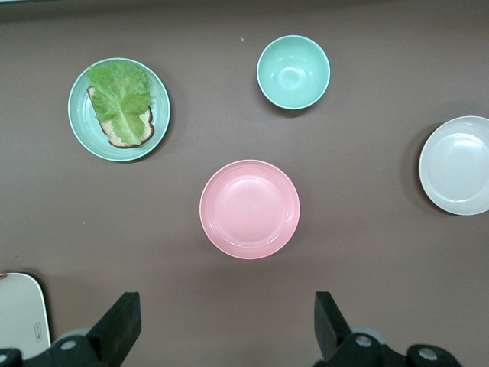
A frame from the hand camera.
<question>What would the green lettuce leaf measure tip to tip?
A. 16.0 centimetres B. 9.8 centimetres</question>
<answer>A</answer>
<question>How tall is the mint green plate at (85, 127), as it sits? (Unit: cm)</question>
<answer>1.8 centimetres</answer>
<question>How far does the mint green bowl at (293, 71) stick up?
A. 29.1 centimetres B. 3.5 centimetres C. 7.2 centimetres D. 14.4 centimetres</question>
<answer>B</answer>
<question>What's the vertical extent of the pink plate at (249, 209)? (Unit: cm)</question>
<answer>1.9 centimetres</answer>
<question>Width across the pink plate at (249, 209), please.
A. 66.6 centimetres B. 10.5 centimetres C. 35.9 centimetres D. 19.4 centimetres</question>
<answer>D</answer>
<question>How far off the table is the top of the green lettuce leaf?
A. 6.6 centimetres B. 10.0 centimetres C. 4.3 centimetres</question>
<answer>C</answer>
